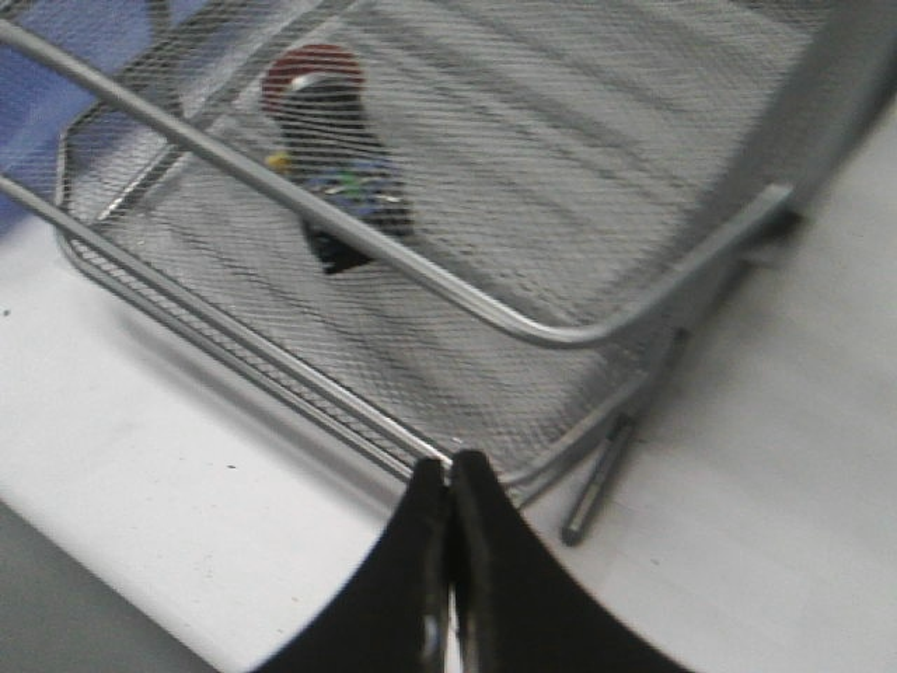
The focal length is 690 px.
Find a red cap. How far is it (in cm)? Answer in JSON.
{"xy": [306, 59], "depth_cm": 23.8}
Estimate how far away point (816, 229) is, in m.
0.37
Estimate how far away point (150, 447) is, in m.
0.30
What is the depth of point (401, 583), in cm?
7.5
